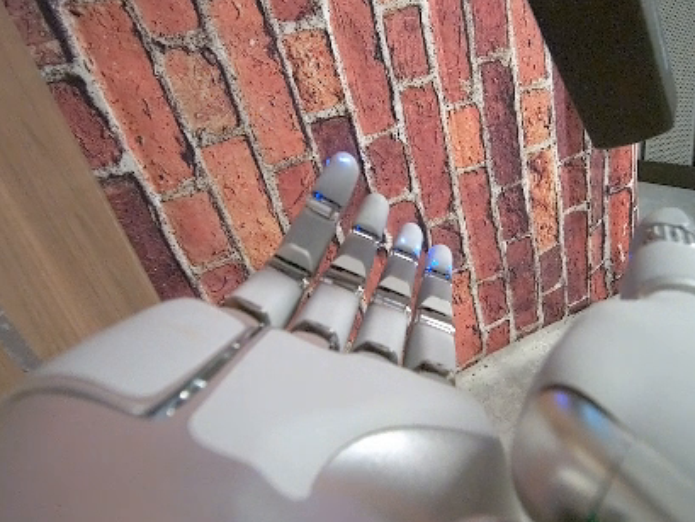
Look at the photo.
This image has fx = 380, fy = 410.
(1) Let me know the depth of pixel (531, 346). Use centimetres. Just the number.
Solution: 74.4
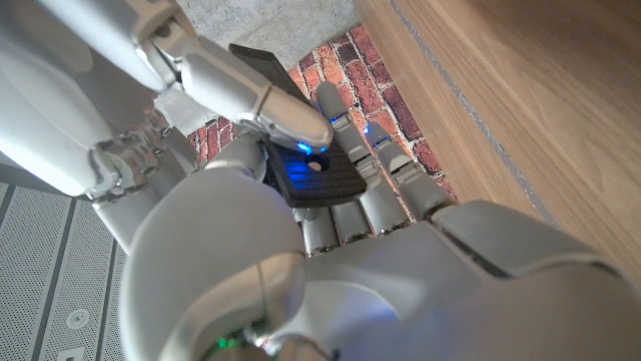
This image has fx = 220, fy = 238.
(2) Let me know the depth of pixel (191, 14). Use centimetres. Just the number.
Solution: 70.3
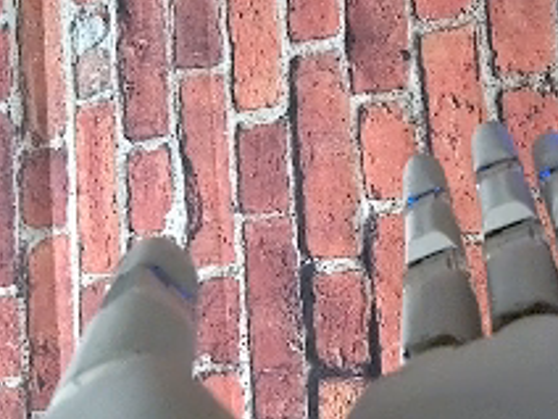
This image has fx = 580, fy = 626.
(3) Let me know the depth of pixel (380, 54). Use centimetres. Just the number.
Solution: 55.5
